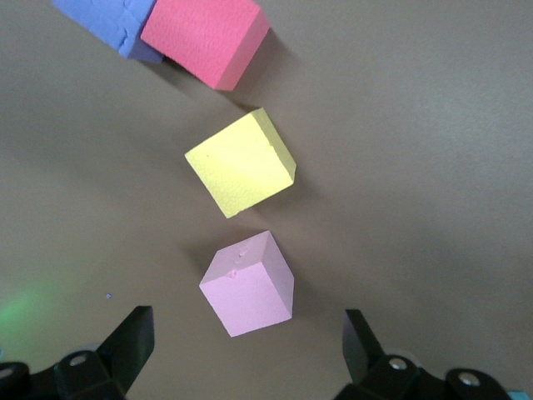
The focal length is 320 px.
From where the picture was taken, the pink block located at [248, 284] is about 27 cm away.
Side to side, the width of the pink block located at [248, 284] is about 8 cm.
The z-distance from the camera to the yellow block located at [240, 162] is 23 cm.
